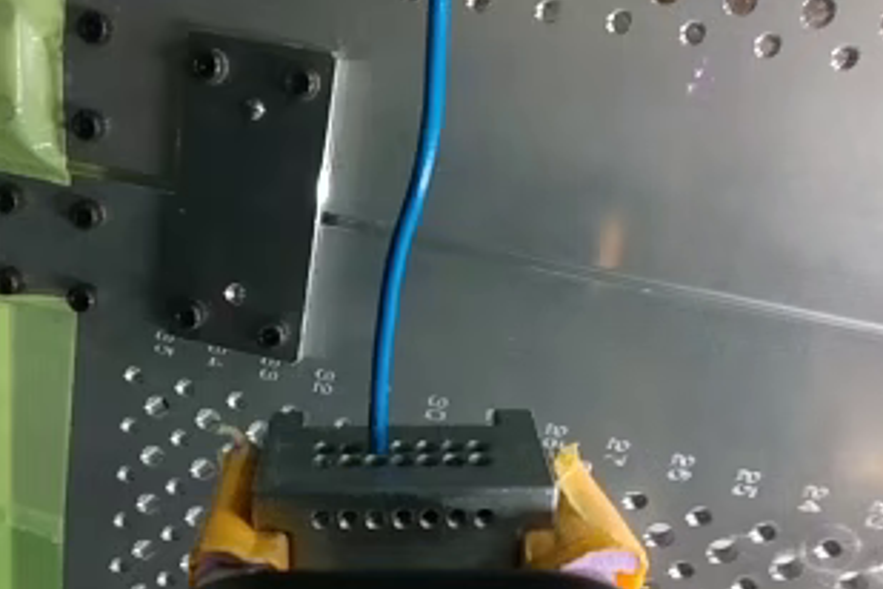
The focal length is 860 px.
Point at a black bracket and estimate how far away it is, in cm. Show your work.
Location: (238, 230)
Endpoints: (222, 345), (264, 45)
Size in pixels = √((264 − 222)² + (345 − 45)²) = 303 px
Actual size ≈ 9.8 cm
Depth = focal length × actual size ÷ size in pixels = 860 × 9.8 ÷ 303 = 27.8 cm
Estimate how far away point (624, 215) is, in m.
0.256
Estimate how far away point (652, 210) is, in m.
0.253
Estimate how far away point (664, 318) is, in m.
0.262
